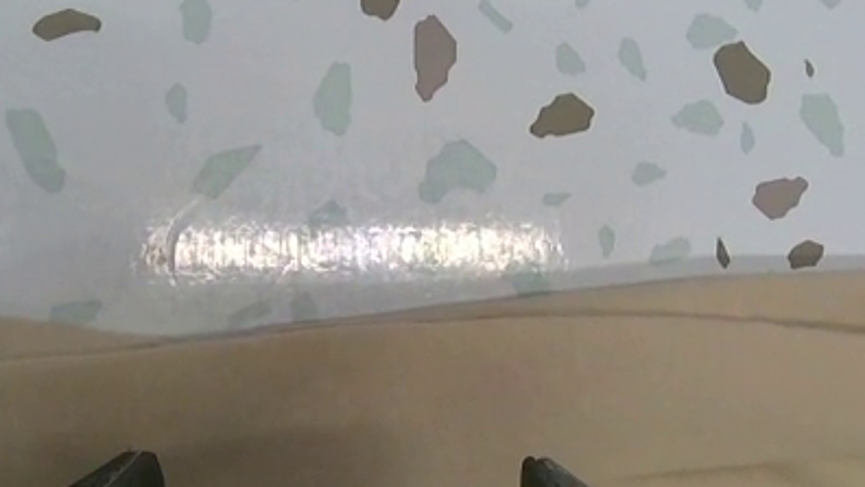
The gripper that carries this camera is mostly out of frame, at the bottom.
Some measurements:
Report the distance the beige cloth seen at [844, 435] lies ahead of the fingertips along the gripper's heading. About 2.8 inches.
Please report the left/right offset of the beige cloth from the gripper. Right 6.0 inches.
